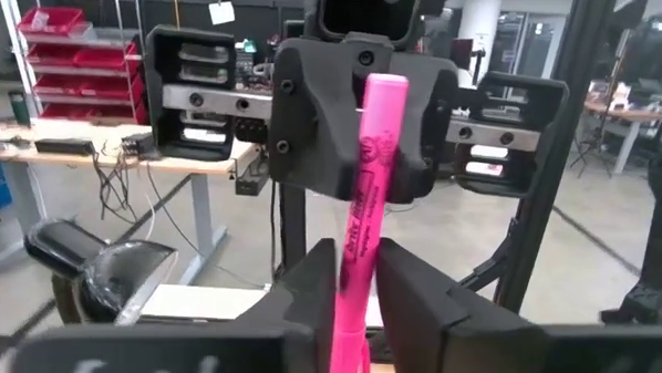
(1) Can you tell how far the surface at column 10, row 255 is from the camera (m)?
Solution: Around 2.230 m.
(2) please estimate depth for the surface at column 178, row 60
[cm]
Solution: Depth: 15.4 cm.
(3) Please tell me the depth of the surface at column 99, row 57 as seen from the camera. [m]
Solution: 4.077 m, roughly.
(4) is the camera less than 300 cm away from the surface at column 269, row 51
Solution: No.
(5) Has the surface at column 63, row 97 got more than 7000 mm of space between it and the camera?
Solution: No.
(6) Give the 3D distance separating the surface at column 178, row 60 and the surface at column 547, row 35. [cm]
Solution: Around 570.8 cm, point to point.
